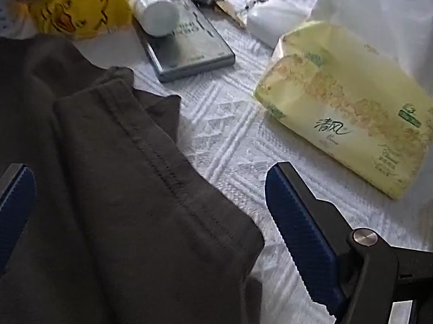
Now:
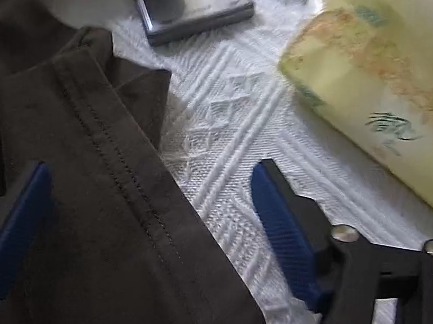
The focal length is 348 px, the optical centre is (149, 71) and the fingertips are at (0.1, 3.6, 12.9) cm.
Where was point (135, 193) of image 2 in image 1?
[166, 172]
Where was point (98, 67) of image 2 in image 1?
[130, 93]
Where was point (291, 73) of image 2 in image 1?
[262, 98]
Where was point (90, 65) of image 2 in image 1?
[125, 91]
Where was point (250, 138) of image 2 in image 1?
[237, 141]
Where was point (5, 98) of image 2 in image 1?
[64, 112]
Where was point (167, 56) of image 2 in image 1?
[174, 90]
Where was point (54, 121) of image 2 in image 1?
[103, 126]
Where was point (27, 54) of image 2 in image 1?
[66, 83]
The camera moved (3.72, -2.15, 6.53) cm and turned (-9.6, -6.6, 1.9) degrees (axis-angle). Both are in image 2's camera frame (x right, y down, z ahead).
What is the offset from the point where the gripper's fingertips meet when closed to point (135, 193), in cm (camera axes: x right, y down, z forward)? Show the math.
Match in image 1: (166, 172)
Lens distortion: small
With the camera's turn undone = (166, 172) rotated by (9.6, 6.6, -1.9) degrees = (208, 111)
Parallax in y = 111 - 193 = -82 px
Pixels from centre = 111 - 71 = 40 px
Depth = (focal length * move down - pixels from centre * move ahead) / parallax = (348 * (-2.15) - 40 * 6.53) / (-82) = (-748.2 - 261.2) / (-82) = -1009.4 / (-82) = 12.3 cm
Right of the camera ~ -0.5 cm
Down from the camera ~ 4.5 cm
From the fingertips = (right, down, depth) - fingertips = (-0.5, 4.5, 12.3) - (0.1, 3.6, 12.9) = (-0.6, 0.9, -0.6) cm
Between the fingers? yes
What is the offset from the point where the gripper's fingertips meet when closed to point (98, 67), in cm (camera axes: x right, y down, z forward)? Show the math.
Match in image 1: (130, 93)
Lens distortion: small
With the camera's turn undone = (130, 93) rotated by (9.6, 6.6, -1.9) degrees = (170, 34)
Parallax in x = 170 - 98 = 72 px
Pixels from centre = 170 - 149 = 21 px
Depth = (focal length * move right - pixels from centre * move ahead) / parallax = (348 * 3.72 - 21 * 6.53) / 72 = (1294.56 - 137.13) / 72 = 1157.43 / 72 = 16.1 cm
Right of the camera = (x - centre x) * depth / focal length = (98 - 149) * 16.1 / 348 = -2.4 cm
Down from the camera = (y - centre y) * depth / focal length = (67 - 71) * 16.1 / 348 = -0.2 cm
From the fingertips = (right, down, depth) - fingertips = (-2.4, -0.2, 16.1) - (0.1, 3.6, 12.9) = (-2.5, -3.8, 3.2) cm
Between the fingers? no
